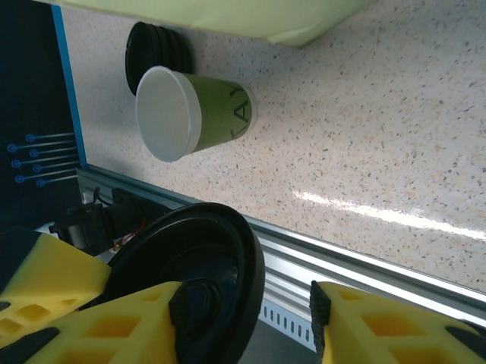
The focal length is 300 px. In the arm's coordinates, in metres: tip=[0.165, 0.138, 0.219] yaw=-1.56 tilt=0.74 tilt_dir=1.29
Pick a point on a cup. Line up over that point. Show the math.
Cup: at (190, 114)
Spot straight below the gripper: (415, 173)
Gap right in the picture ≈ -0.153 m
Gap up in the picture ≈ 0.051 m
Picture right, in the arm's axes = (cos(yaw), sin(yaw)) = (cos(-1.56), sin(-1.56)) = (0.011, -1.000)
Picture up, in the arm's axes = (-sin(yaw), cos(yaw)) = (1.000, 0.011)
Move = gap right × picture right + gap up × picture up = -0.153 × (0.011, -1.000) + 0.051 × (1.000, 0.011) = (0.049, 0.154) m
Goal = tip + move = (0.165, 0.138) + (0.049, 0.154) = (0.214, 0.292) m
Distance to move = √(0.049² + 0.154²) = 0.162 m
Lined up before moving (within 0.02 m)? 0.162 ≥ 0.02, so no
